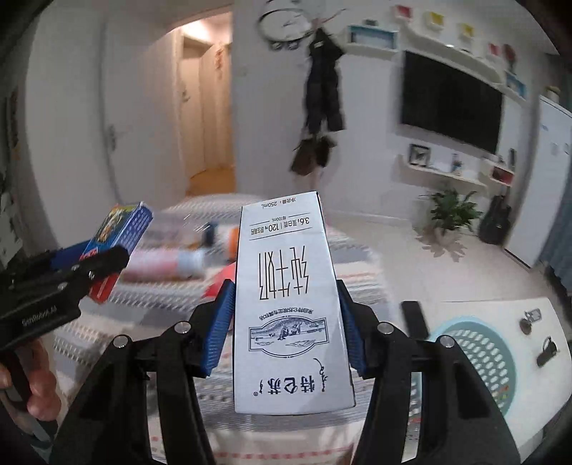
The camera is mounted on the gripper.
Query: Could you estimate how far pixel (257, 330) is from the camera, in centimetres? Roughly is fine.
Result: I'd estimate 10 centimetres.
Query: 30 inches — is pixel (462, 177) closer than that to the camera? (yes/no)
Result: No
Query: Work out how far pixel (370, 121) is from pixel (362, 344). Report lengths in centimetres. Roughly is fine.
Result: About 176 centimetres, straight-line.
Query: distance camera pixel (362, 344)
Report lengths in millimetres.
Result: I'd say 70 millimetres.
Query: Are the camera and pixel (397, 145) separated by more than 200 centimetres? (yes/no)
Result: No
